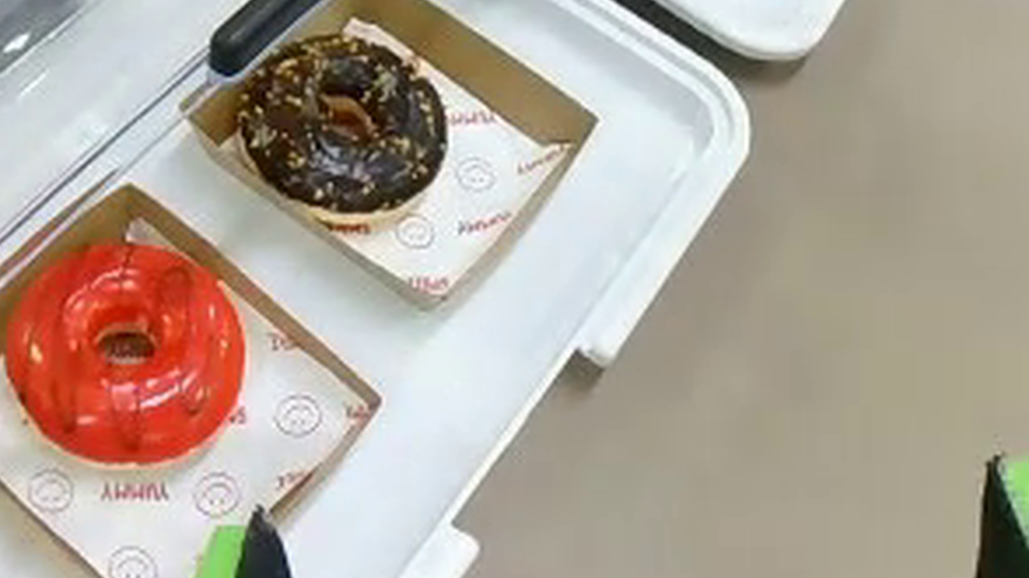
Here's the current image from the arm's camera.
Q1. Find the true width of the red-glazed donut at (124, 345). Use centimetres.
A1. Around 9.3cm, I'd say.

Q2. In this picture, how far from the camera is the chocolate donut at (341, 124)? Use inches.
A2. It's 23.2in away.

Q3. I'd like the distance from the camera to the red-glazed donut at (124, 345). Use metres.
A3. 0.498m from the camera.

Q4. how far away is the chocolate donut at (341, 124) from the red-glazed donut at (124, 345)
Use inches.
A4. Best guess: 6.0in.

